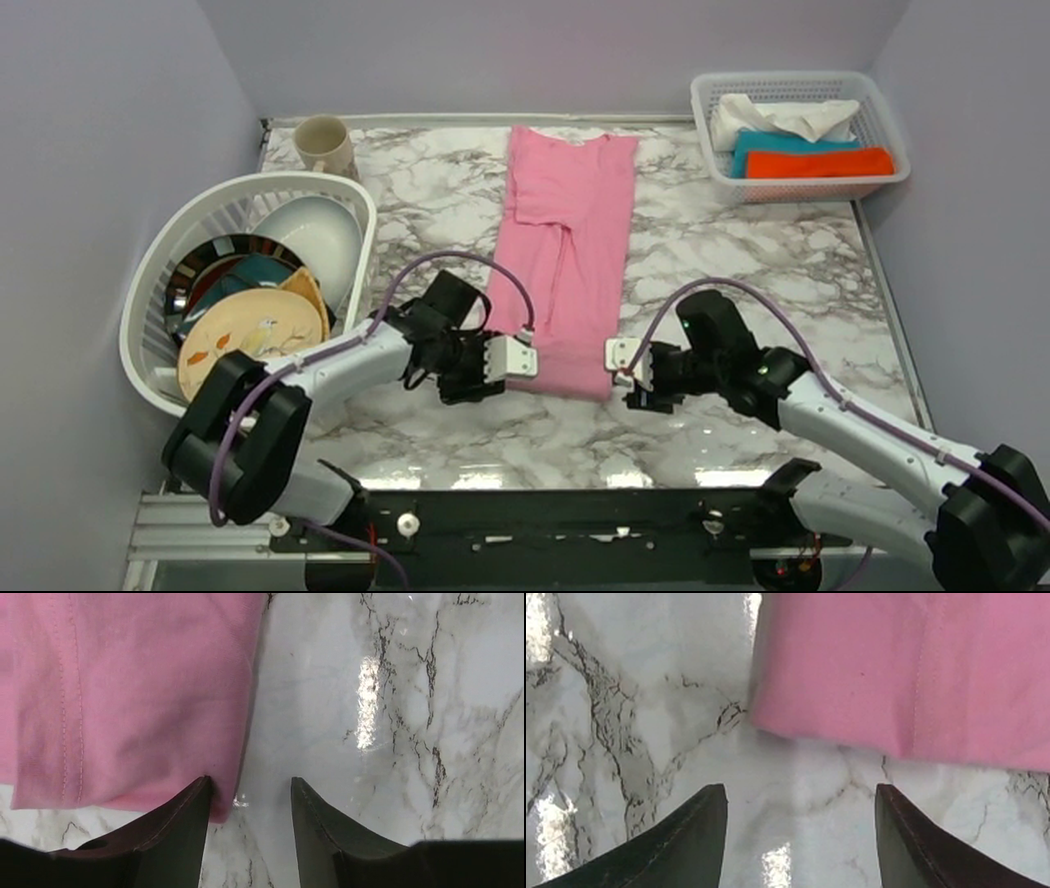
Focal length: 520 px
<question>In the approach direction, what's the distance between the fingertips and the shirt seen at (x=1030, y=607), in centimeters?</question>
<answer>11.6 cm.</answer>
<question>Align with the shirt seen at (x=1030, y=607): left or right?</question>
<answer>Right.</answer>
